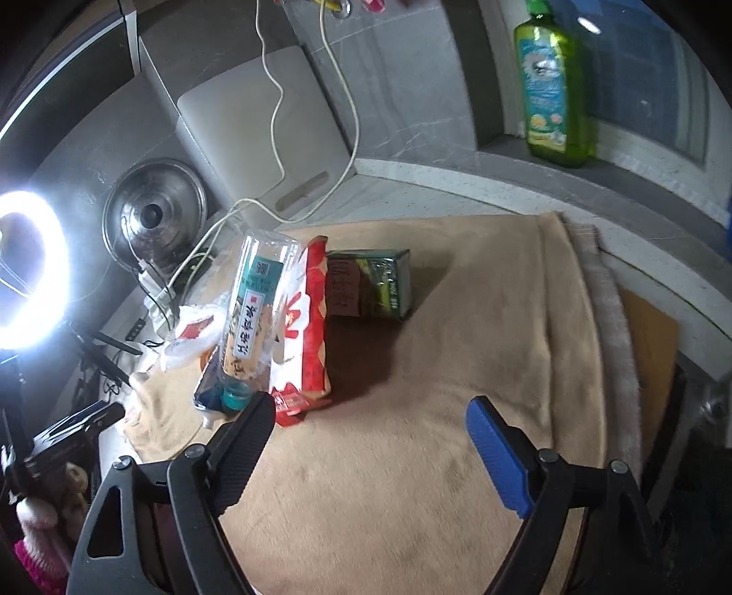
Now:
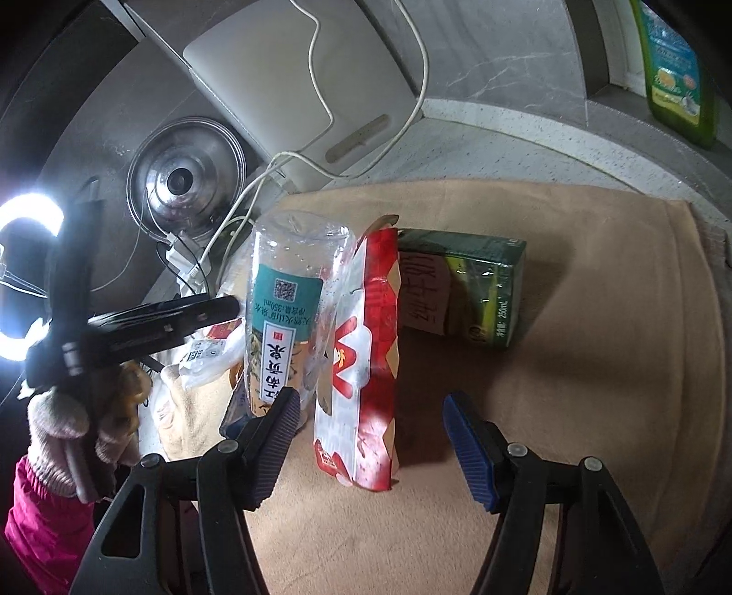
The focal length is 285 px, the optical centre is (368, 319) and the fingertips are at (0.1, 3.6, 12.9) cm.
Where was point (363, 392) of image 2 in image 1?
[305, 332]
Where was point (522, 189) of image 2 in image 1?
[420, 223]
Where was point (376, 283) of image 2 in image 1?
[313, 270]
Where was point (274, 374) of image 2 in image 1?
[246, 330]
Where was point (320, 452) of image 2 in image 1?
[274, 401]
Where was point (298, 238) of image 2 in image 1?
[270, 240]
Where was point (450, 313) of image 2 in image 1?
[361, 298]
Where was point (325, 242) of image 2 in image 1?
[284, 245]
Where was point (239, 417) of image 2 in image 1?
[210, 386]
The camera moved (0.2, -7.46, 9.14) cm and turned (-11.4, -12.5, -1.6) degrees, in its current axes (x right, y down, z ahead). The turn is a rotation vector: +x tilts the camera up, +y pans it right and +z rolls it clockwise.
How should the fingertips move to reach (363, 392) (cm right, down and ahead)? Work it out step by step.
Match in image 1: (305, 332)
Lens distortion: small
Corrected for the turn = (305, 332) rotated by (11.4, 12.5, 1.6) degrees = (368, 274)
Parallax in y = 274 - 392 = -118 px
Pixels from centre = 274 - 319 = -45 px
Depth = (focal length * move down - pixels from centre * move ahead) / parallax = (285 * (-7.46) - (-45) * 9.14) / (-118) = (-2126.1 - (-411.3)) / (-118) = -1714.8 / (-118) = 14.5 cm
Right of the camera = (x - centre x) * depth / focal length = (363 - 368) * 14.5 / 285 = -0.3 cm
Down from the camera = (y - centre y) * depth / focal length = (392 - 319) * 14.5 / 285 = 3.7 cm
From the fingertips = (right, down, depth) - fingertips = (-0.3, 3.7, 14.5) - (0.1, 3.6, 12.9) = (-0.4, 0.1, 1.6) cm
Between the fingers? no
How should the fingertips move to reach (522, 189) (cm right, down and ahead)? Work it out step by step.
Match in image 1: (420, 223)
Lens distortion: too large to triangulate
Depth ≈ 24.2 cm
Right of the camera ≈ 16.1 cm
Down from the camera ≈ -13.6 cm
From the fingertips = (right, down, depth) - fingertips = (16.1, -13.6, 24.2) - (0.1, 3.6, 12.9) = (16.0, -17.2, 11.3) cm
Between the fingers? no
